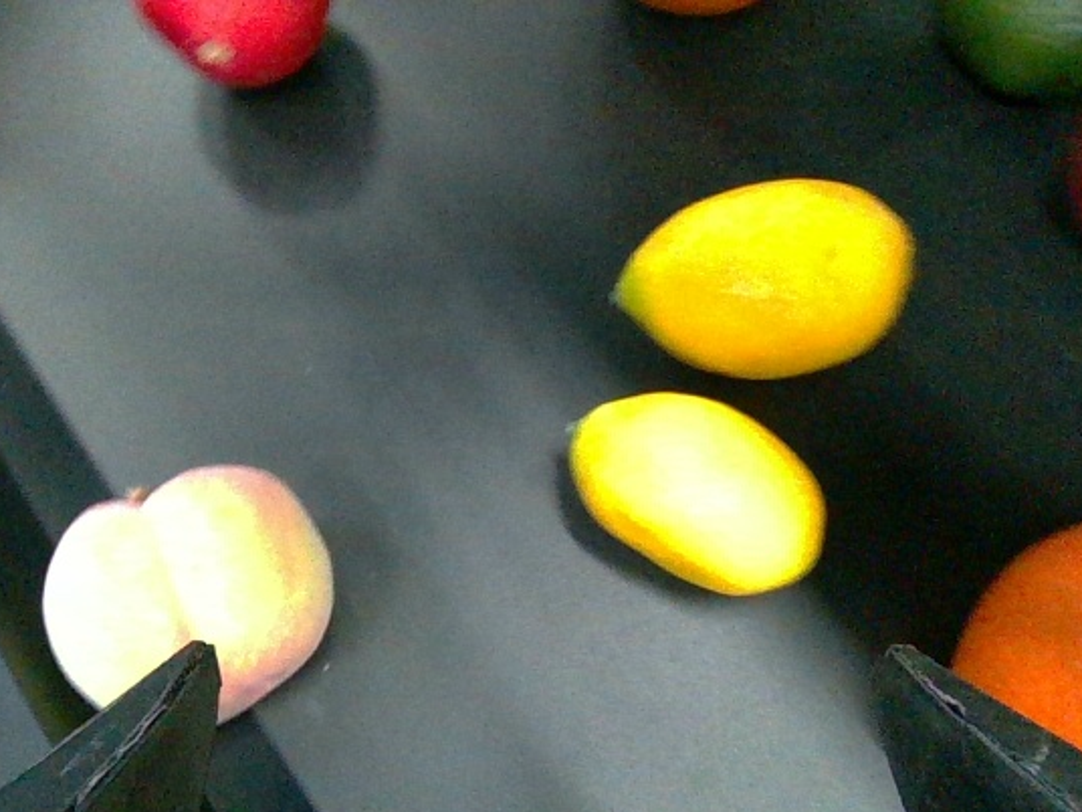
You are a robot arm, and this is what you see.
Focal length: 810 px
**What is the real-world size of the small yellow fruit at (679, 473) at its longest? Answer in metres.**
0.08

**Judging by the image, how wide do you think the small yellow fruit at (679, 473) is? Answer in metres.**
0.06

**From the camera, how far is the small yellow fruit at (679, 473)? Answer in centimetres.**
25

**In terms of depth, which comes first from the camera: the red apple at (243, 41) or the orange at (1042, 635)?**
orange

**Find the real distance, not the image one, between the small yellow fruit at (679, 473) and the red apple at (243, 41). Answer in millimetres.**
236

